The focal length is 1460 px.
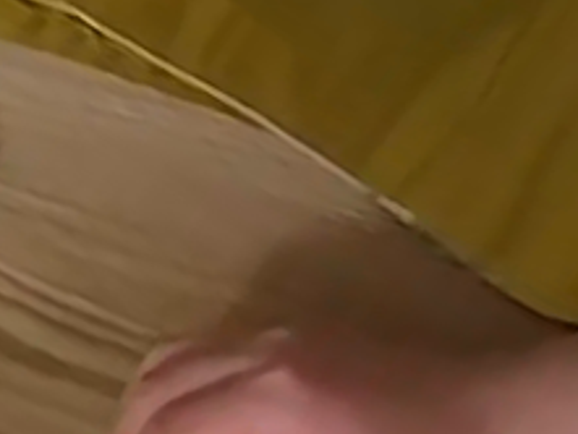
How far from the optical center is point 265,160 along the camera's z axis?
507 mm

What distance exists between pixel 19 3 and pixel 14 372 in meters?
0.140

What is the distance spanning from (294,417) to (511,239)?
140 millimetres

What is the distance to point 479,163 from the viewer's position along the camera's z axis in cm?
51.5

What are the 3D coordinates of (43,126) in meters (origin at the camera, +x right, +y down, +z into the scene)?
(-0.086, -0.032, 0.515)

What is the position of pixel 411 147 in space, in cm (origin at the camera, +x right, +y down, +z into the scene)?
(4.3, -2.4, 51.4)

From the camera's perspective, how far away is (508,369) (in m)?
0.420

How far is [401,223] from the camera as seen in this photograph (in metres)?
0.491

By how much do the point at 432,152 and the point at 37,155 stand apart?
13.8 centimetres

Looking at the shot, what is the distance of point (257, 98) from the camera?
0.516 metres

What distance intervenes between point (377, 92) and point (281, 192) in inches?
2.03

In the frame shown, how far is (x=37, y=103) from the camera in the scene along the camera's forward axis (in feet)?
1.702

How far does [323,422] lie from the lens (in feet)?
1.312

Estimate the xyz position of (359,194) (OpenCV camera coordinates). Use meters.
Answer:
(0.024, -0.008, 0.499)

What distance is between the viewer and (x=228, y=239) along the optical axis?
496mm

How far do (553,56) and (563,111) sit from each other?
0.020 m

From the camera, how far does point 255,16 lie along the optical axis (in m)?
0.521

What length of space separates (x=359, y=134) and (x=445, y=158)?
31 mm
